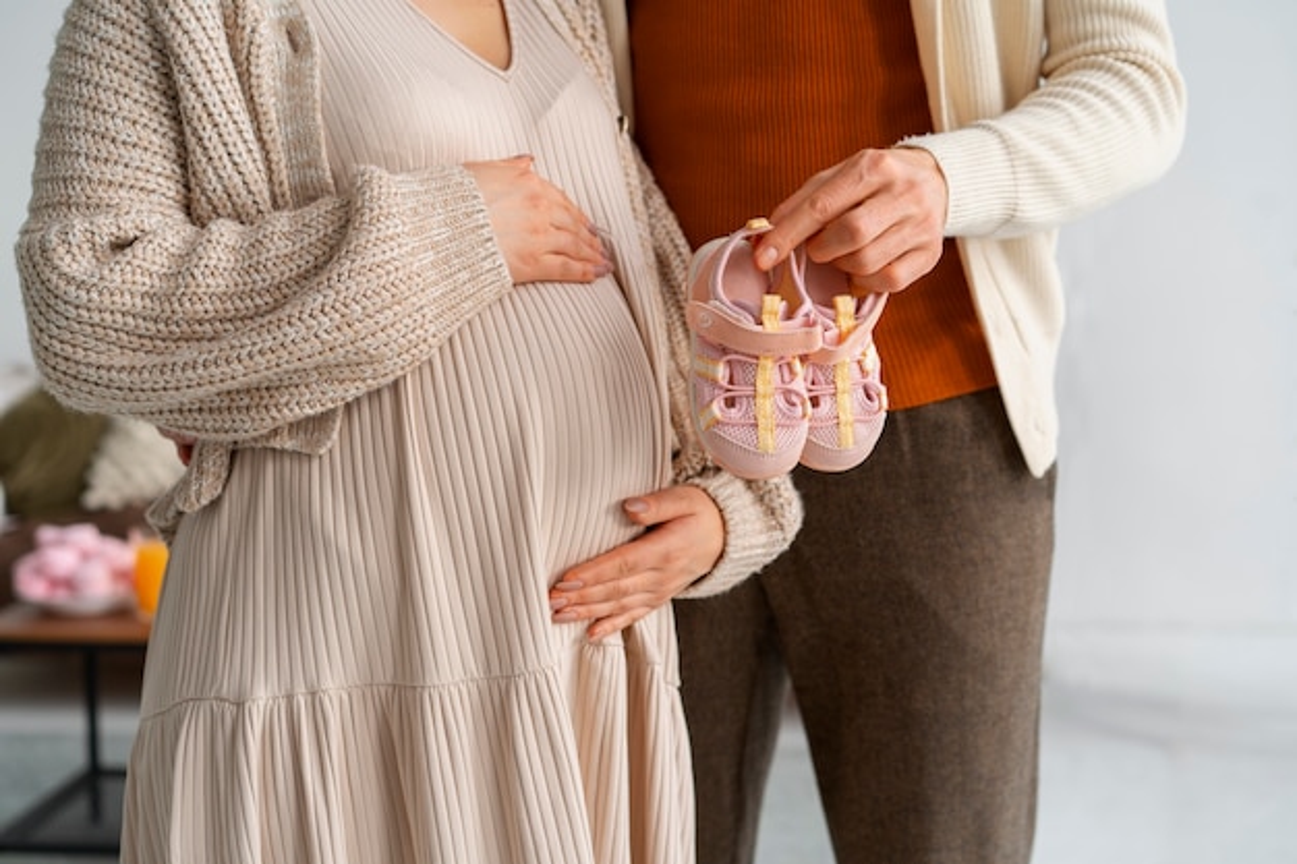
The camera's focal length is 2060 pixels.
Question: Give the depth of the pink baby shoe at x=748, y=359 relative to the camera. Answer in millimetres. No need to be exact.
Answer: It's 1079 mm away.

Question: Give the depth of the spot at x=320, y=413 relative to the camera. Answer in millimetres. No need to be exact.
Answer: It's 1136 mm away.

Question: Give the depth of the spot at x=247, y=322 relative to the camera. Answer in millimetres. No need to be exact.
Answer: It's 1097 mm away.

